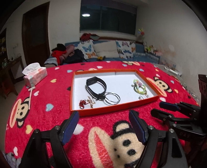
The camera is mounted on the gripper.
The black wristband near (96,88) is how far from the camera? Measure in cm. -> Its depth is about 28.1 centimeters.
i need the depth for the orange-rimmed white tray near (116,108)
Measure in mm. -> It's about 201 millimeters away.
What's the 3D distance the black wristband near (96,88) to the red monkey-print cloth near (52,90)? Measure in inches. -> That's roughly 6.9 inches.
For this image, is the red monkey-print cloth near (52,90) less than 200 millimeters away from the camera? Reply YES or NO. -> NO.
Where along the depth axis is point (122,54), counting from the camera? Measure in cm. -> Estimated at 173.4 centimeters.
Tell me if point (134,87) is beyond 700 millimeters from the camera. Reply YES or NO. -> NO.
